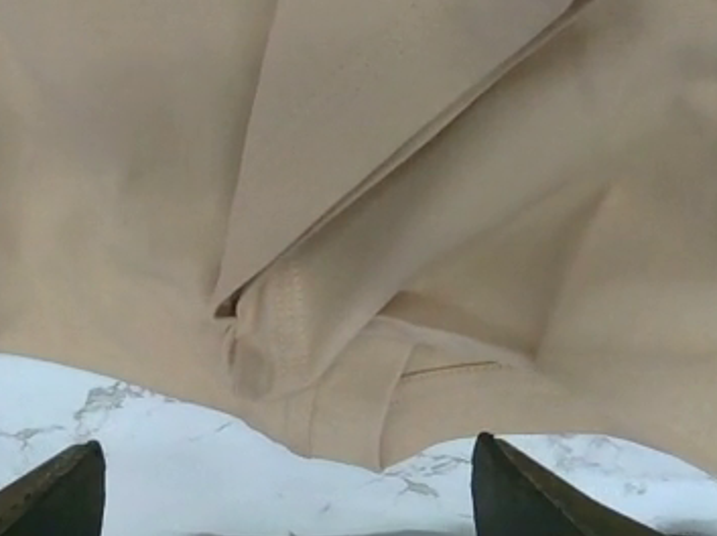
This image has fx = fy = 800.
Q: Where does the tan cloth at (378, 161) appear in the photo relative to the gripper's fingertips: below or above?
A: Above
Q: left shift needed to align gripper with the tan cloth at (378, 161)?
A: No
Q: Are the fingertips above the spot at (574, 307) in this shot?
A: No
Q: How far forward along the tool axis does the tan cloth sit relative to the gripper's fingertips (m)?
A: 0.077m
